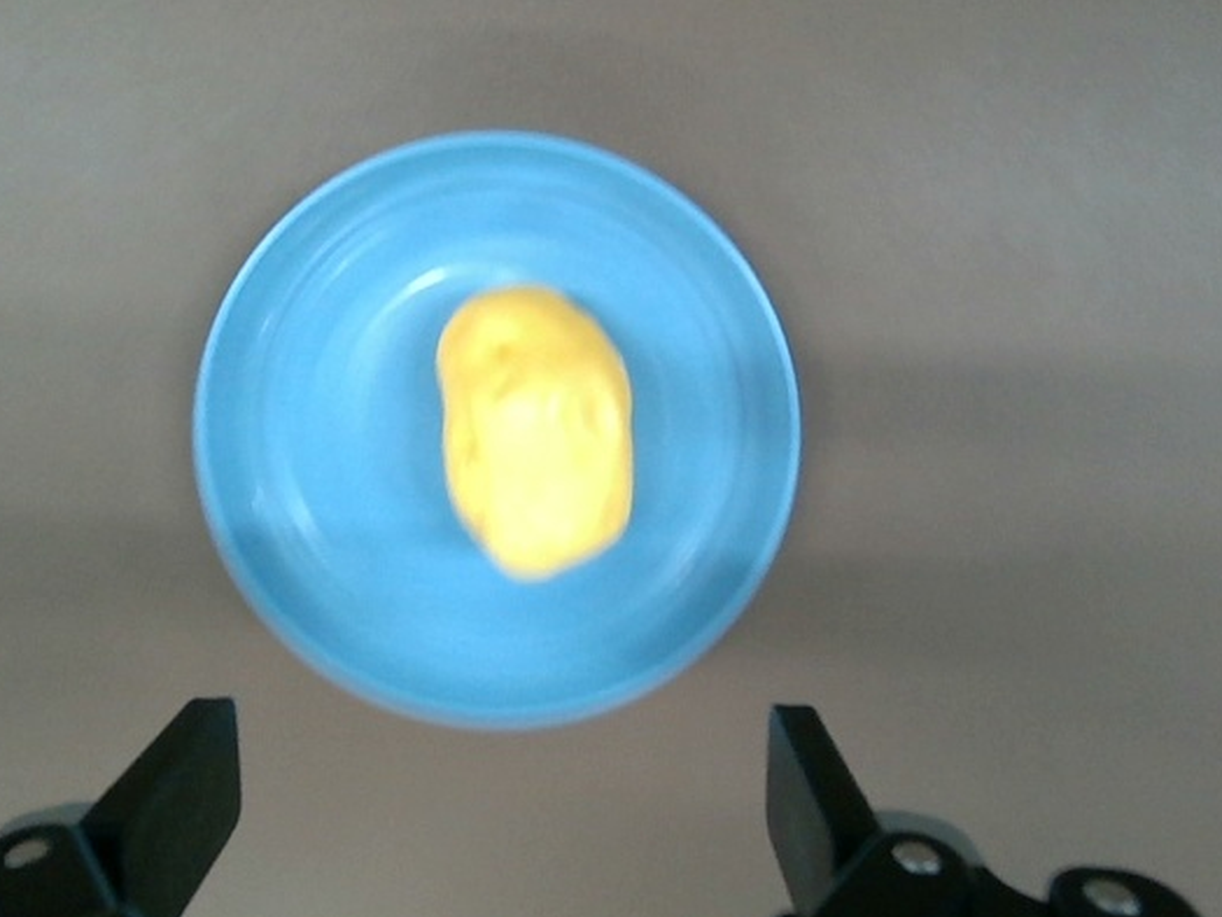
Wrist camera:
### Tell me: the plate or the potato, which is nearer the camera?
the potato

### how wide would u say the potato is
about 2.2 inches

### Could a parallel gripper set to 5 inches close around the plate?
no

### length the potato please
about 3.6 inches

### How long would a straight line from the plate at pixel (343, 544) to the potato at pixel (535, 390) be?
about 3.9 inches

